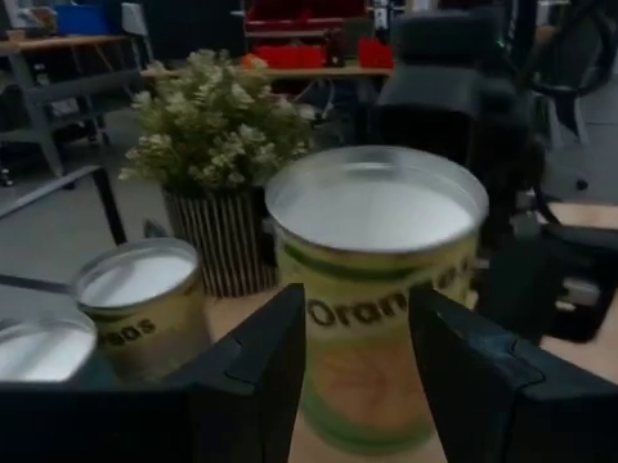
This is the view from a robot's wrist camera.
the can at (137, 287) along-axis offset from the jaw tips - 9.7 centimeters.
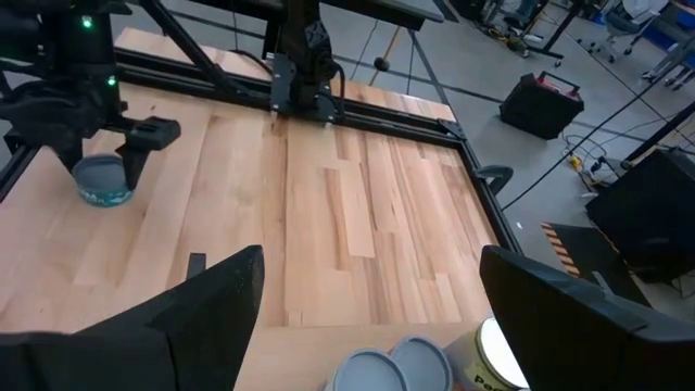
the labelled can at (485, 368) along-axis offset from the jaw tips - 14.7 centimeters.
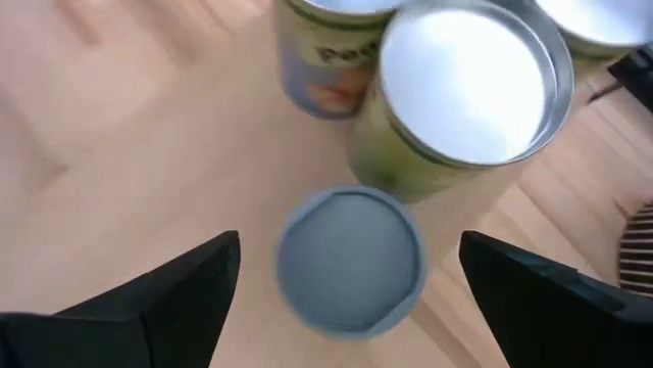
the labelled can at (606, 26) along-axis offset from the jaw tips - 4.1 centimeters.
